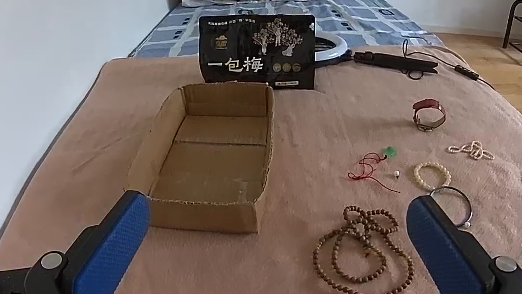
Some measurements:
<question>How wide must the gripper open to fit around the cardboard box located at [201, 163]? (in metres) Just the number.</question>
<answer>0.189</answer>
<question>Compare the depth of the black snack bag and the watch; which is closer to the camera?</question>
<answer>watch</answer>
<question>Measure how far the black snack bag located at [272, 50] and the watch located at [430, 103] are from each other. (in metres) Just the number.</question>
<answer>0.319</answer>
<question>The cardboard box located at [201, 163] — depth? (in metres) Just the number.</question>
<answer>0.456</answer>
